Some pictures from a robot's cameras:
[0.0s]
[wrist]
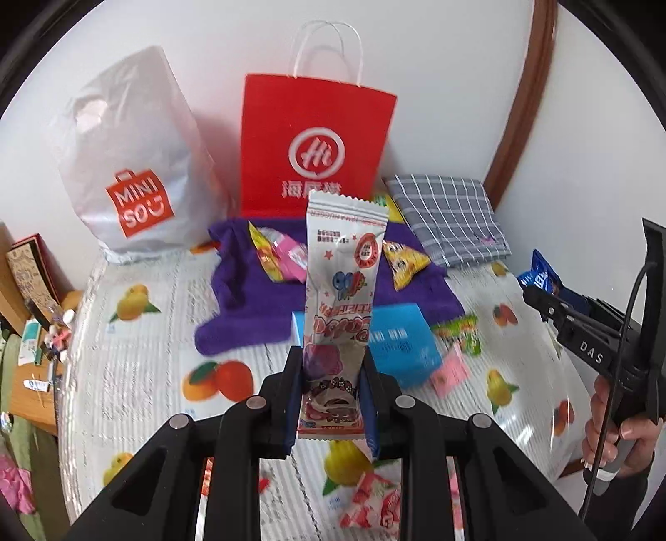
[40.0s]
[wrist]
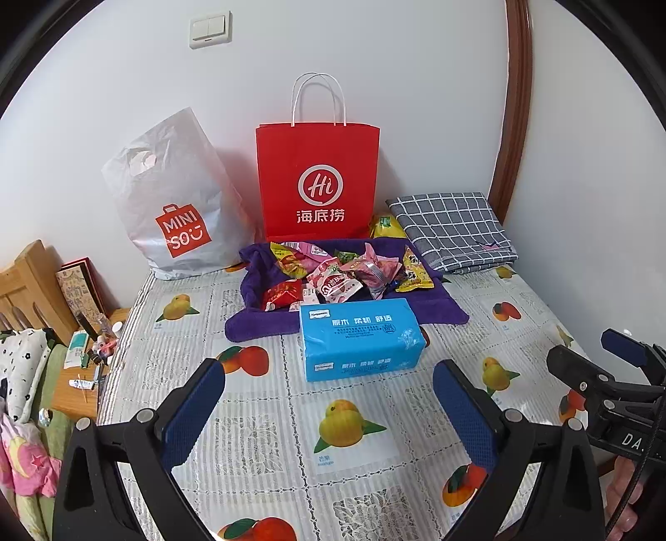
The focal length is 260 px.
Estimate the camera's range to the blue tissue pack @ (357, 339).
I'd say 299 millimeters.
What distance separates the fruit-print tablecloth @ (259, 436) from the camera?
Roughly 251 millimeters.
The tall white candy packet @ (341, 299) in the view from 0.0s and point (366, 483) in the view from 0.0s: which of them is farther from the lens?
The farther one is point (366, 483) in the view from 0.0s.
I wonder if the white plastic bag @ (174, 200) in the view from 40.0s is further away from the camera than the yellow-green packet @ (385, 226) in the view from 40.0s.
no
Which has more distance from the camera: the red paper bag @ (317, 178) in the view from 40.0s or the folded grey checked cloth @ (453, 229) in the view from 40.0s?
The folded grey checked cloth sits farther back.
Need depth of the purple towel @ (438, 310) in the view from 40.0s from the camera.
Depth: 390 millimeters.
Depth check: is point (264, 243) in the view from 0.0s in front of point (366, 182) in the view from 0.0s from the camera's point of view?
yes
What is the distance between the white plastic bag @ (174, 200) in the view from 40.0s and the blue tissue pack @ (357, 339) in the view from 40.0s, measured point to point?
Roughly 367 millimeters.
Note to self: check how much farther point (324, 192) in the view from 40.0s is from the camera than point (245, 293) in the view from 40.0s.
Approximately 73 millimeters.
